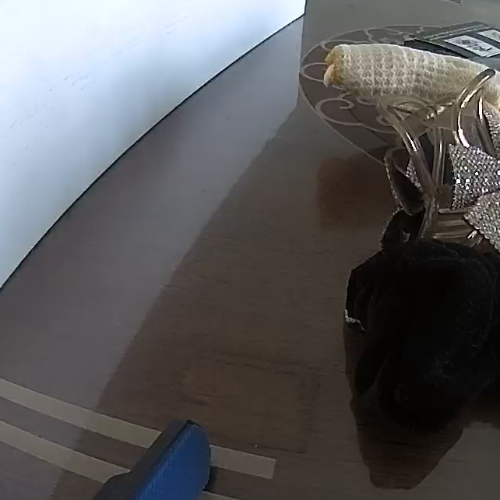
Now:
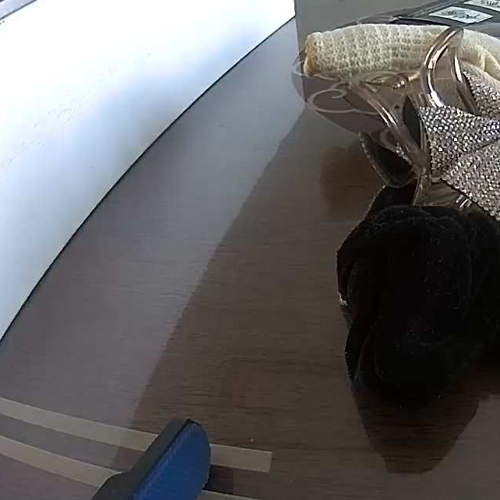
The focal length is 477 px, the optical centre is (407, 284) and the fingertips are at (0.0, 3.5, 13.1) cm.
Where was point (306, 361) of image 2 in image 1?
[311, 373]
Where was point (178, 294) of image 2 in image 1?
[179, 287]
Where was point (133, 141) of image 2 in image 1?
[139, 119]
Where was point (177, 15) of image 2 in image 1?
out of view
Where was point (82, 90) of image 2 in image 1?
[101, 60]
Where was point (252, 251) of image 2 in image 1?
[258, 254]
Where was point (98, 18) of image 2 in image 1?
out of view
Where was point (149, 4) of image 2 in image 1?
out of view
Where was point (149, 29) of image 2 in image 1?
[174, 7]
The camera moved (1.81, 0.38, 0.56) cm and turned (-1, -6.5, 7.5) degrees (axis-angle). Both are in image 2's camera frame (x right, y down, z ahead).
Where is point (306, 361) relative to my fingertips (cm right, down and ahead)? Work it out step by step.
Match in image 1: (311, 373)
Lens distortion: small
Corrected for the turn = (311, 373) rotated by (1, 6.5, -7.5) degrees = (378, 371)
Shift in x = 378 − 306 = 72 px
Pixels from centre = 378 − 407 = -29 px
Depth = (focal length × move right − pixels from centre × move ahead) ÷ shift = (477 × 1.81 − (-29) × 0.56) ÷ 72 = (863.37 − (-16.24)) ÷ 72 = 879.61 ÷ 72 = 12.2 cm
Right of the camera = (x − centre x) × depth ÷ focal length = (306 − 407) × 12.2 ÷ 477 = -2.6 cm
Down from the camera = (y − centre y) × depth ÷ focal length = (361 − 284) × 12.2 ÷ 477 = 2.0 cm
From the fingertips = (right, down, depth) − fingertips = (-2.6, 2.0, 12.2) − (0.0, 3.5, 13.1) = (-2.6, -1.5, -0.9) cm
Between the fingers? maybe
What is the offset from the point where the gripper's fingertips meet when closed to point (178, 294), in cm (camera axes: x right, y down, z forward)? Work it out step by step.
Match in image 1: (179, 287)
Lens distortion: large, but it mostly cancels out here
Corrected for the turn = (179, 287) rotated by (1, 6.5, -7.5) degrees = (244, 304)
Shift in x = 244 − 178 = 66 px
Pixels from centre = 244 − 407 = -163 px
Depth = (focal length × move right − pixels from centre × move ahead) ÷ shift = (477 × 1.81 − (-163) × 0.56) ÷ 66 = (863.37 − (-91.28)) ÷ 66 = 954.65 ÷ 66 = 14.5 cm
Right of the camera ≈ -7.6 cm
Down from the camera ≈ 0.3 cm
From the fingertips = (right, down, depth) − fingertips = (-7.6, 0.3, 14.5) − (0.0, 3.5, 13.1) = (-7.6, -3.2, 1.4) cm
Between the fingers? no
